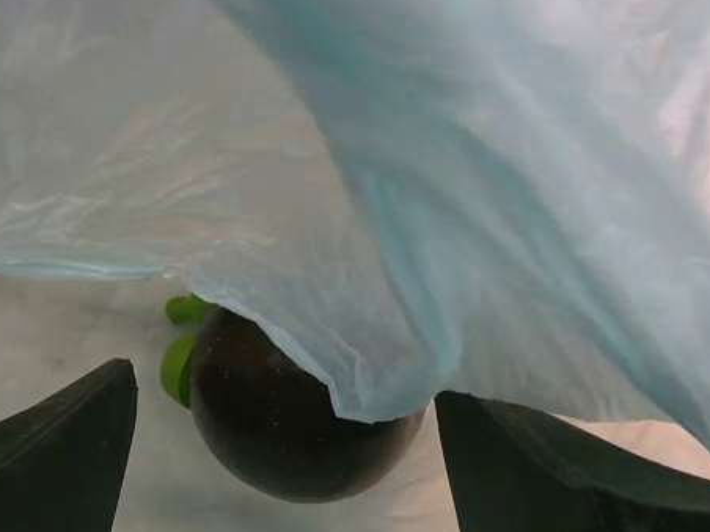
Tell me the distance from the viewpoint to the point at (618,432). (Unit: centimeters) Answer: Around 21.5 cm.
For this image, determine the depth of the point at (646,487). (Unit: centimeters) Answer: Around 7.3 cm.
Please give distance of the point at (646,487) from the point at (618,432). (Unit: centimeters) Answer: Around 15.6 cm.
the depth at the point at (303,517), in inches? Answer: Around 7.5 in.
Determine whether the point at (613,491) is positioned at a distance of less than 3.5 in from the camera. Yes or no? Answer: Yes.
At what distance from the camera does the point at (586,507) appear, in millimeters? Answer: Around 70 mm.
